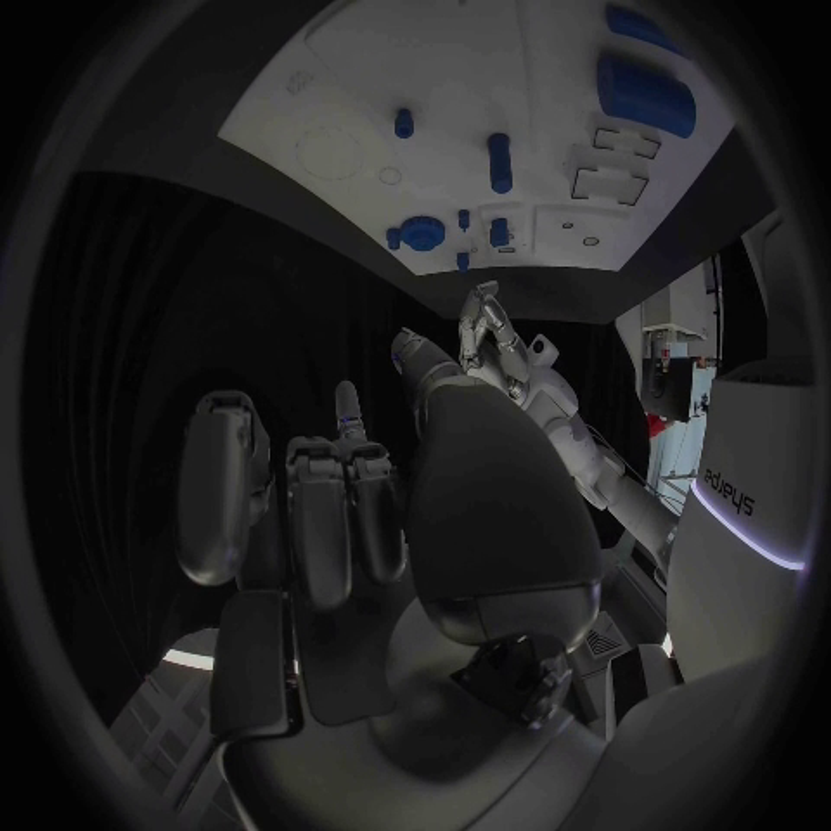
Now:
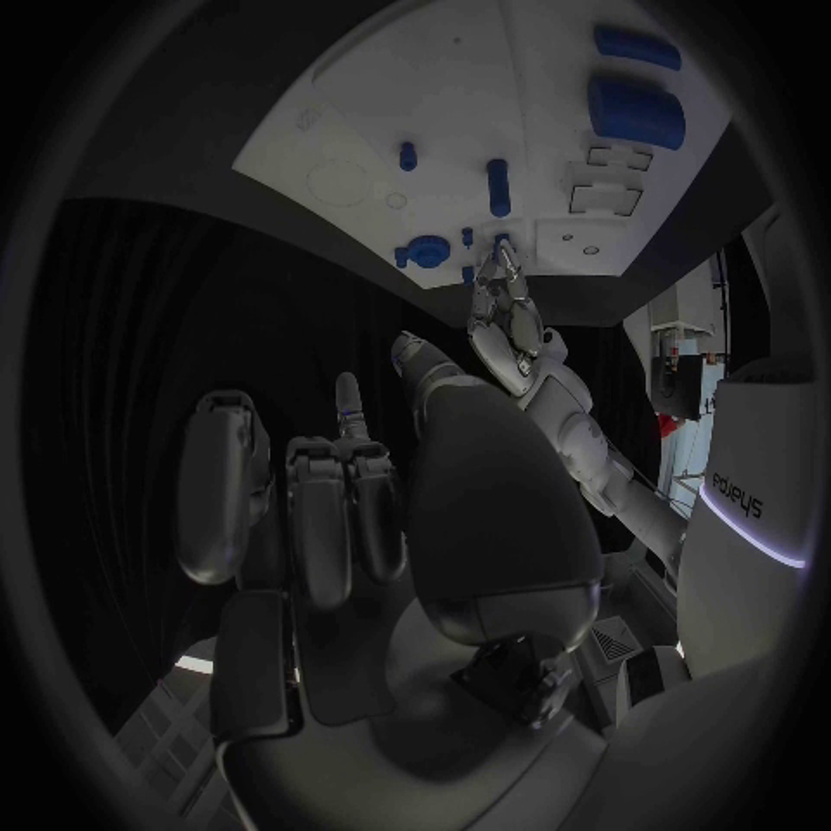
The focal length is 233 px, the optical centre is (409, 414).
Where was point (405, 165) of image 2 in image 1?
[401, 132]
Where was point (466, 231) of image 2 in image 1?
[463, 213]
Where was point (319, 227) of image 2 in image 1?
[308, 203]
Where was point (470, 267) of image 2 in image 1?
[465, 253]
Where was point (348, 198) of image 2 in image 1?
[339, 171]
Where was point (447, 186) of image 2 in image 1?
[445, 160]
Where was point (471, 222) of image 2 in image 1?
[468, 203]
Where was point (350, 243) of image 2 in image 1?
[340, 222]
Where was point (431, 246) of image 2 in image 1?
[426, 228]
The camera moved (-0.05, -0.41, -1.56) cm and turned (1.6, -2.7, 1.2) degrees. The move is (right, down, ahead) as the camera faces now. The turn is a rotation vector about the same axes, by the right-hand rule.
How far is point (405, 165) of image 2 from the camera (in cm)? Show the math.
Same point in image 1: (401, 132)
Lens distortion: too large to triangulate
Estimated depth ≈ 13.3 cm
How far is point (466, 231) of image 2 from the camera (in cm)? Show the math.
Same point in image 1: (463, 213)
Lens distortion: too large to triangulate
Estimated depth ≈ 25.5 cm
